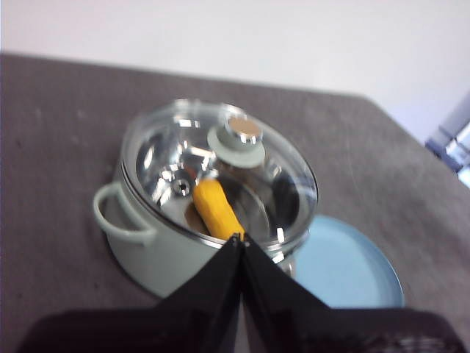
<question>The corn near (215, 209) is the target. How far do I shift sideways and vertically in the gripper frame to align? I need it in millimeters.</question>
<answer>You'd move 31 millimeters left and 110 millimeters down.</answer>
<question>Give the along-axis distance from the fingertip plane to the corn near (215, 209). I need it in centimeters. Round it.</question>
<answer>Roughly 26 centimeters ahead of the tips.</answer>
